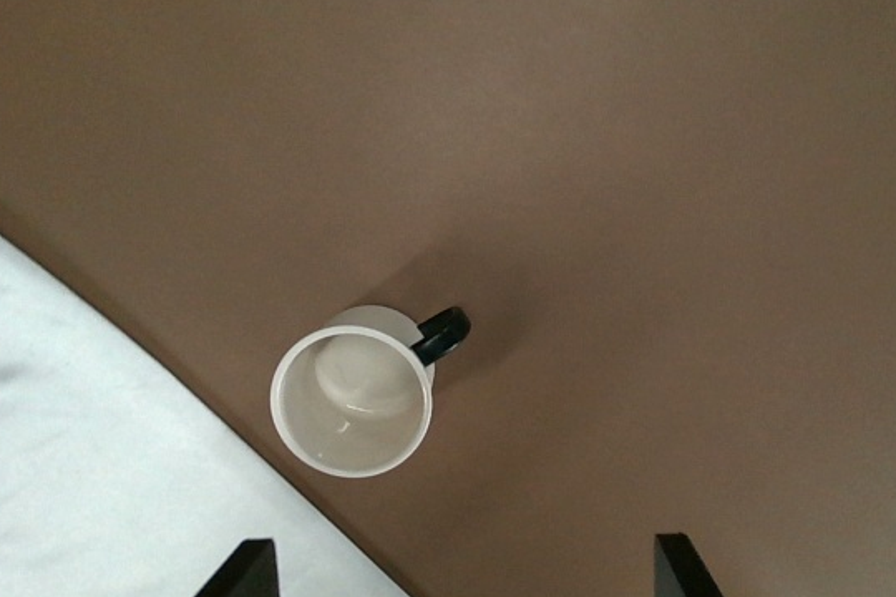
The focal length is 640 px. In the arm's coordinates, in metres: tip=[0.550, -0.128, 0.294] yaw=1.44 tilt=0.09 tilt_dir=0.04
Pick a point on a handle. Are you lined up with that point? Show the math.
Handle: at (445, 330)
Spot straight below the gripper: (484, 312)
Gap right in the picture ≈ -0.024 m
Gap up in the picture ≈ -0.001 m
Picture right, in the arm's axes = (cos(yaw), sin(yaw)) = (cos(1.44), sin(1.44)) = (0.130, 0.991)
Picture up, in the arm's axes = (-sin(yaw), cos(yaw)) = (-0.991, 0.130)
Move = gap right × picture right + gap up × picture up = -0.024 × (0.130, 0.991) + (-0.001) × (-0.991, 0.130) = (-0.002, -0.024) m
Goal = tip + move = (0.550, -0.128) + (-0.002, -0.024) = (0.548, -0.152) m
Distance to move = √((-0.002)² + (-0.024)²) = 0.024 m
Lined up (within 0.02 m)? 0.024 ≥ 0.02, so no
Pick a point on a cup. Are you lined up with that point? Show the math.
Cup: at (352, 385)
Spot straight below the gripper: (484, 312)
Gap right in the picture ≈ -0.097 m
Gap up in the picture ≈ -0.053 m
Picture right, in the arm's axes = (cos(yaw), sin(yaw)) = (cos(1.44), sin(1.44)) = (0.130, 0.991)
Picture up, in the arm's axes = (-sin(yaw), cos(yaw)) = (-0.991, 0.130)
Move = gap right × picture right + gap up × picture up = -0.097 × (0.130, 0.991) + (-0.053) × (-0.991, 0.130) = (0.040, -0.103) m
Goal = tip + move = (0.550, -0.128) + (0.040, -0.103) = (0.590, -0.231) m
Distance to move = √(0.040² + (-0.103)²) = 0.110 m
Lined up (within 0.02 m)? 0.110 ≥ 0.02, so no
